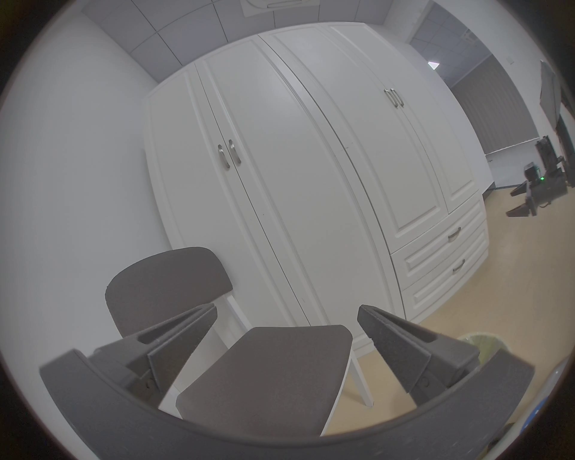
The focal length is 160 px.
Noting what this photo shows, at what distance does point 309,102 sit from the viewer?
0.512m

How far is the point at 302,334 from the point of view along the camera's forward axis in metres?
0.367

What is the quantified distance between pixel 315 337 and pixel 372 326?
33.1 cm

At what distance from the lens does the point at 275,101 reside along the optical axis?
1.690 ft

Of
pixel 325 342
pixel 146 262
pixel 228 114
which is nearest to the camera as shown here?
pixel 325 342

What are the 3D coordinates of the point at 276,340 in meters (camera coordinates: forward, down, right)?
(0.380, 0.309, -0.030)

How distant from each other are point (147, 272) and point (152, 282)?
0.031 meters

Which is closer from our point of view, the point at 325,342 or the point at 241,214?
the point at 325,342

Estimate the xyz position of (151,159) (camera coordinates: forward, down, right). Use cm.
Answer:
(54.4, -33.6, -64.0)

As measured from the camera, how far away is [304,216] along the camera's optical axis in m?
0.537

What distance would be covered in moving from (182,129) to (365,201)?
827mm

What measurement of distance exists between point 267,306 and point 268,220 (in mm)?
328

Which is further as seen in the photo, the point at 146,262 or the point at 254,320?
the point at 254,320

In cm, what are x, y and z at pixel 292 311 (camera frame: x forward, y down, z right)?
(55.7, 30.9, 2.0)

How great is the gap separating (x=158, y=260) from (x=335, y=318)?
2.157 feet

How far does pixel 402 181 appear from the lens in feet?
1.704

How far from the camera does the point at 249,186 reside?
537mm

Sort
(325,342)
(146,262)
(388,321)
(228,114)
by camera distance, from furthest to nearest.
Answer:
(228,114), (146,262), (325,342), (388,321)

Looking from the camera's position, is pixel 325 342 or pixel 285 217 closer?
pixel 325 342

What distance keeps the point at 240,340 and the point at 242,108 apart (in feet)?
2.866

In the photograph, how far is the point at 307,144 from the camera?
0.523 metres

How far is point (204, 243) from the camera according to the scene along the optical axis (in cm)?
55.3

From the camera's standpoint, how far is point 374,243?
0.535 m
